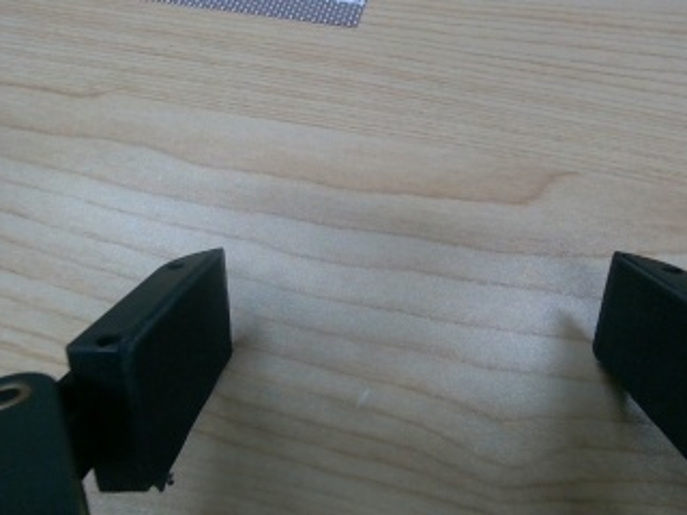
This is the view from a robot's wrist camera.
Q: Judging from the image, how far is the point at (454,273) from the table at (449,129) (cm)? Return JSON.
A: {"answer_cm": 4.4}
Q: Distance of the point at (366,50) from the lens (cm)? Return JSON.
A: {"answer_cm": 14.5}
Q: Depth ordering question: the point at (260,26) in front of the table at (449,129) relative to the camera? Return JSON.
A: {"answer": false}
